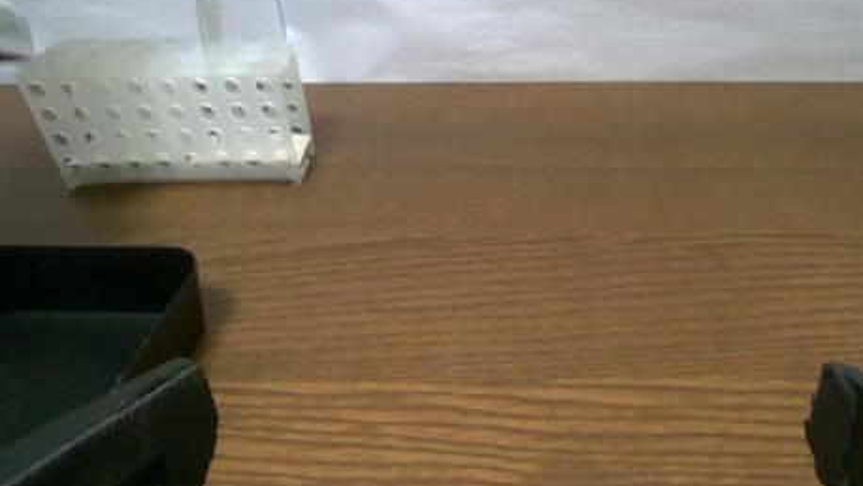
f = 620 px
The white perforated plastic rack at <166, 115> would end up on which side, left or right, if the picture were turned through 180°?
Right

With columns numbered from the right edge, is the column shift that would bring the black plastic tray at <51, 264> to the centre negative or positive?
Negative

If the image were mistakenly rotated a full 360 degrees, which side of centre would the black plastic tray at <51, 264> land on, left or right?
Left

